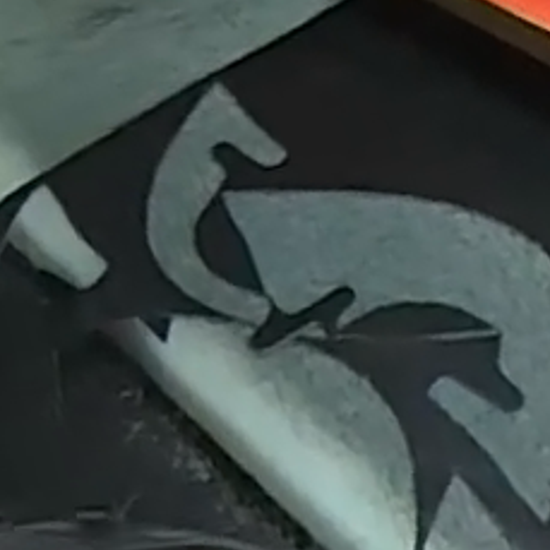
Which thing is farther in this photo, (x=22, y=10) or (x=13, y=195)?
(x=22, y=10)

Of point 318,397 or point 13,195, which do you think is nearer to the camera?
point 318,397

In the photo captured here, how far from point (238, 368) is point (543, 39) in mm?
276

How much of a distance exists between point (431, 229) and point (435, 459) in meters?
0.151

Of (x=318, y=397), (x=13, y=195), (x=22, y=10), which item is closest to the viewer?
(x=318, y=397)

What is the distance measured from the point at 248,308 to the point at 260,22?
0.251 meters

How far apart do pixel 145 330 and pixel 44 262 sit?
88 mm

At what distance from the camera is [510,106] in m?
0.805

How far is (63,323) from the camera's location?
712 millimetres

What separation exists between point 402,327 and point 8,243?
0.730ft

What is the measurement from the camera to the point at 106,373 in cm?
70.7

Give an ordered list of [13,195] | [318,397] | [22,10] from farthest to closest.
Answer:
[22,10]
[13,195]
[318,397]

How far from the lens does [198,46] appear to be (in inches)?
33.05

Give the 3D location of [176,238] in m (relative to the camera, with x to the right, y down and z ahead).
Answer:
(-0.054, -0.020, 0.746)

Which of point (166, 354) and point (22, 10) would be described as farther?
point (22, 10)

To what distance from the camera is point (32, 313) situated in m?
0.711

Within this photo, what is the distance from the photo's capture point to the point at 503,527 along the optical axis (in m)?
0.619

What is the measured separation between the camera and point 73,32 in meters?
0.855

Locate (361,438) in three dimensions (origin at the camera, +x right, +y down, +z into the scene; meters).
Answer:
(0.040, 0.076, 0.647)

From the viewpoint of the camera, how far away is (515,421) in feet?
2.164

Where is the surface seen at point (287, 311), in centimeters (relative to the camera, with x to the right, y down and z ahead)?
(0.6, 1.8, 70.7)

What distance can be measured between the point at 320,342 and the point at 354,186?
11.7 cm

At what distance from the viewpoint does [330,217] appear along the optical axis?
0.751 metres
